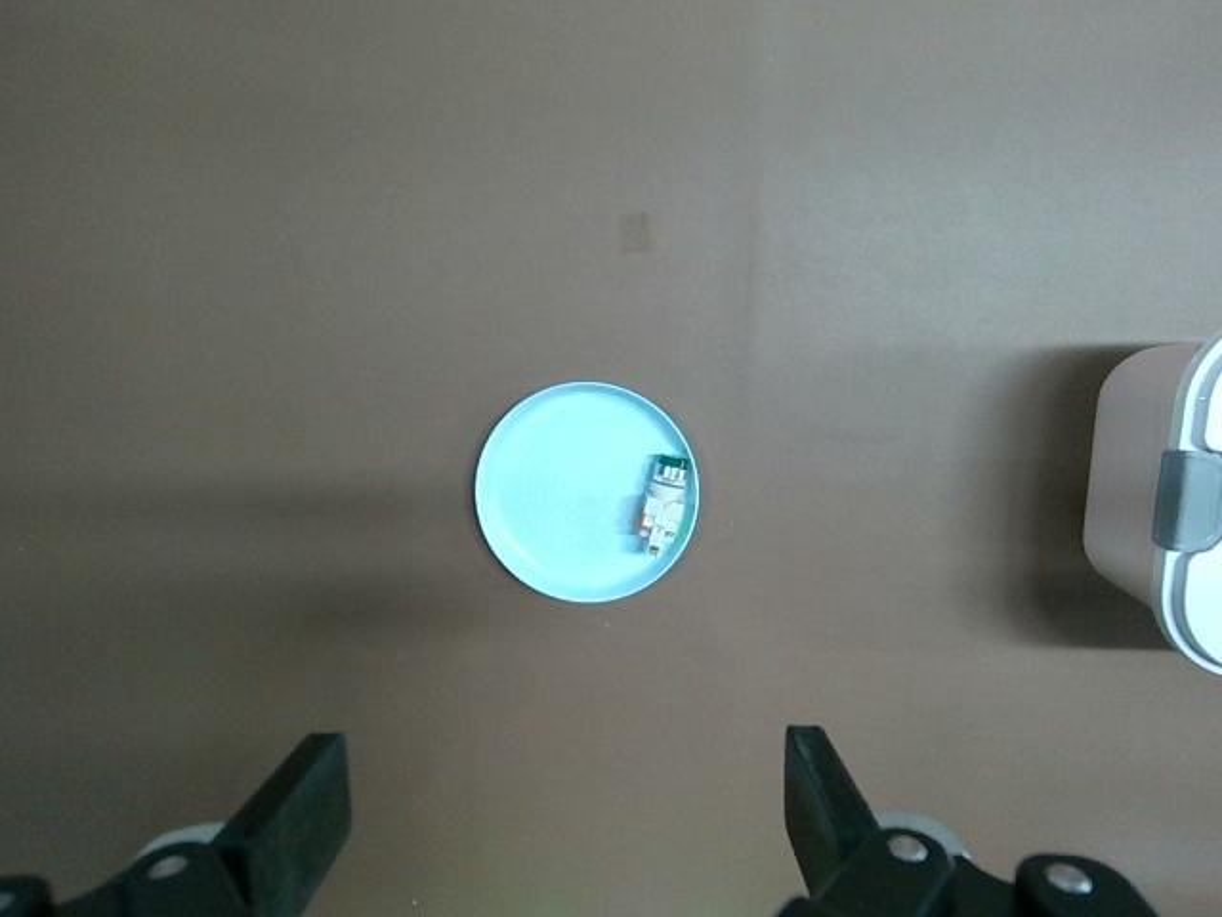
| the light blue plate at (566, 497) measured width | 18.8 centimetres |
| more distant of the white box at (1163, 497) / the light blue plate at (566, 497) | the light blue plate |
